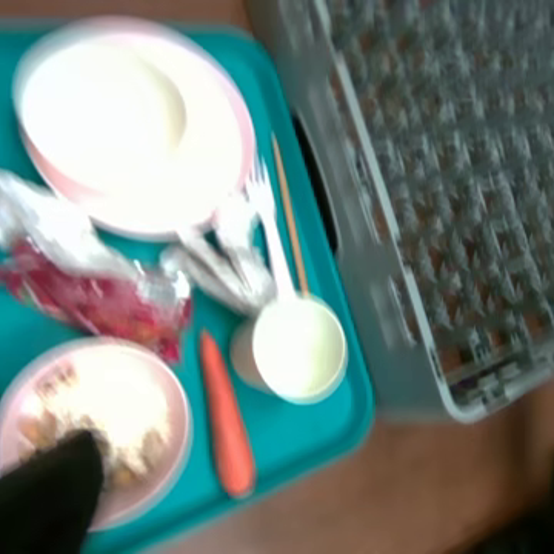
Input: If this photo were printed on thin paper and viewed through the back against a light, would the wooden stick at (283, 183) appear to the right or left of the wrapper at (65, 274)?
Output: left
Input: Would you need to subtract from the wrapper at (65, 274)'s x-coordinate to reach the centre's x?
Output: no
